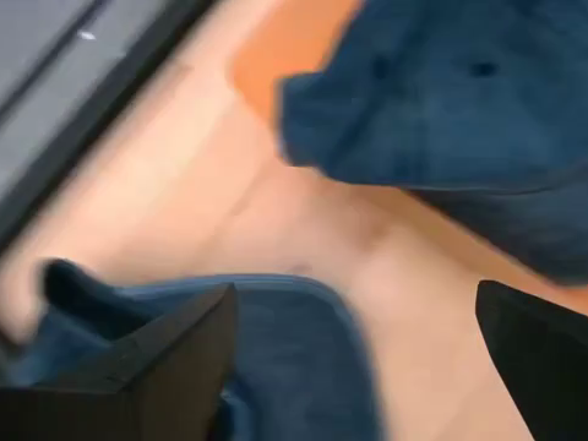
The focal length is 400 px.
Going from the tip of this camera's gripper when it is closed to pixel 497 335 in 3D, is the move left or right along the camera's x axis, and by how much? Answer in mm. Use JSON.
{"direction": "right", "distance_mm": 33}

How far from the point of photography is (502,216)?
0.618ft

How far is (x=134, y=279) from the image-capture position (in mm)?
260

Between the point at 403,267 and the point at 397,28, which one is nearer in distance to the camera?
the point at 397,28

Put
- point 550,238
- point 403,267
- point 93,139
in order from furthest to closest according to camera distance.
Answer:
point 93,139 > point 403,267 > point 550,238

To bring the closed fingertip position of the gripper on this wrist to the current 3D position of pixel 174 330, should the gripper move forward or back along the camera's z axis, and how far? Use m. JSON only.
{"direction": "back", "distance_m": 0.031}

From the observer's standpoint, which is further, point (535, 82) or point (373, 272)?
point (373, 272)

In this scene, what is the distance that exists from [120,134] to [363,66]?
7.98 inches

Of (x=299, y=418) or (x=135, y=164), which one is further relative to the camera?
(x=135, y=164)

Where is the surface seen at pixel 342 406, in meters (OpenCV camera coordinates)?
(0.026, 0.098, 0.206)

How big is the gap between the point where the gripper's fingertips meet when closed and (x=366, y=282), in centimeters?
13.1

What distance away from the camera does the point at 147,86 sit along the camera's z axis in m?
0.29

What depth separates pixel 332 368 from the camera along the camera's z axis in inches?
8.29

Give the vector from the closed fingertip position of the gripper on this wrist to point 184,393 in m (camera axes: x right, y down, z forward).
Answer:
(-0.037, 0.013, -0.032)

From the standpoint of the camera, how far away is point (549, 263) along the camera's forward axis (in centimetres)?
19.7

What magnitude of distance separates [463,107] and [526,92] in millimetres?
26

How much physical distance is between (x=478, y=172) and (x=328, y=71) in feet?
0.23

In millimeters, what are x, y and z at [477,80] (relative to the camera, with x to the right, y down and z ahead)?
(74, -56, 156)

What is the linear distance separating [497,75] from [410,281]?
0.401 feet

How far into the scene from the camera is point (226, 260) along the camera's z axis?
25.2cm

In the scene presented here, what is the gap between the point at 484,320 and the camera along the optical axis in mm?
100

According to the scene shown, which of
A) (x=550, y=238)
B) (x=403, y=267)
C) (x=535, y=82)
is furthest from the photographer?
(x=403, y=267)

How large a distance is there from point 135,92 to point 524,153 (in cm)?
25.8

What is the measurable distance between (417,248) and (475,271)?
0.04 meters

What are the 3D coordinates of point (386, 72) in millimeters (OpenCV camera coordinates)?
(36, -57, 152)

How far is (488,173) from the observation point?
148 millimetres

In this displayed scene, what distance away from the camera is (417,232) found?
23.8cm
